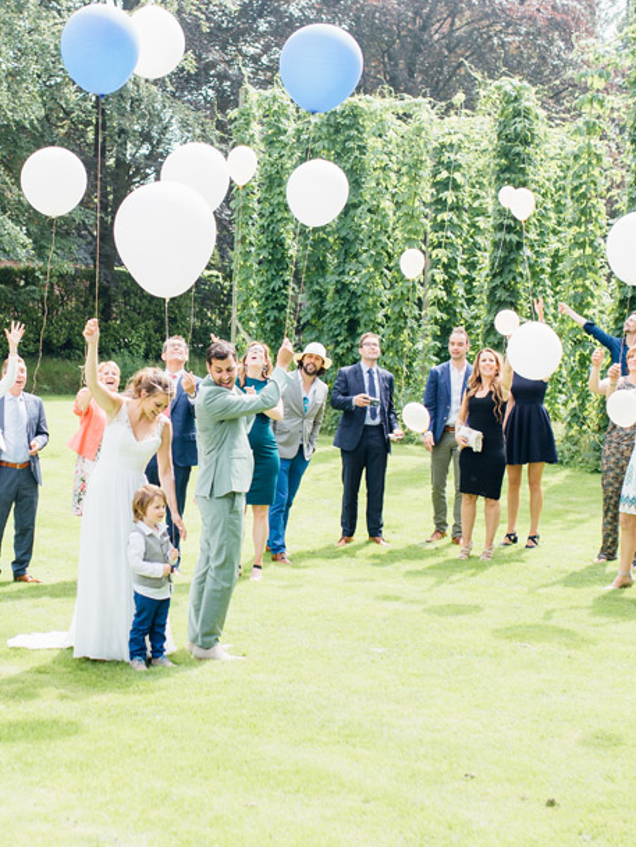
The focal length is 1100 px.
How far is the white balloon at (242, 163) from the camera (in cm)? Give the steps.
Endpoints: (242, 145), (242, 185)
Physical size ≈ 31.0 cm
Size in the image = 185 − 145 = 40 px
Depth = focal length × physical size ÷ size in the image = 1100 × 31.0 ÷ 40 = 852.5 cm
